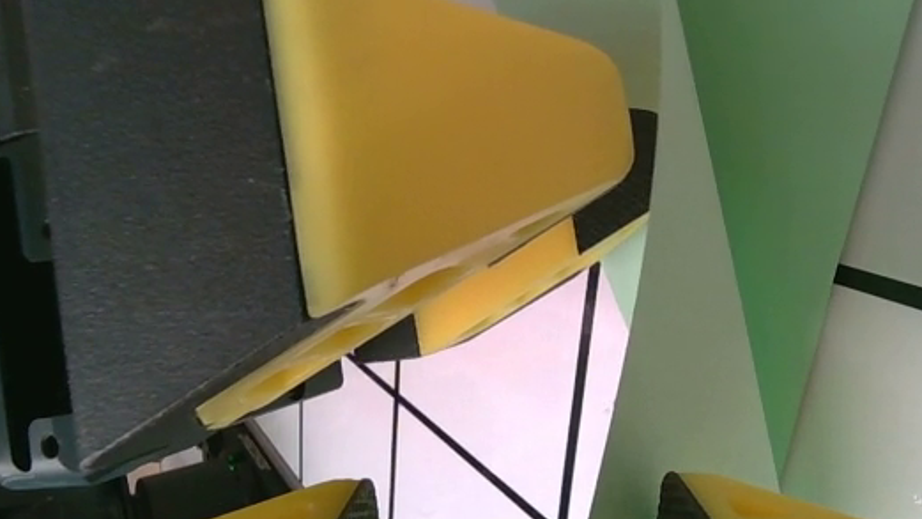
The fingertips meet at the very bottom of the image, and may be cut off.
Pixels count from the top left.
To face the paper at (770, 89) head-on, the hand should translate 0.051 metres to the right and 0.040 metres up.
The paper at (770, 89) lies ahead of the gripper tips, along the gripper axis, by 0.071 metres.
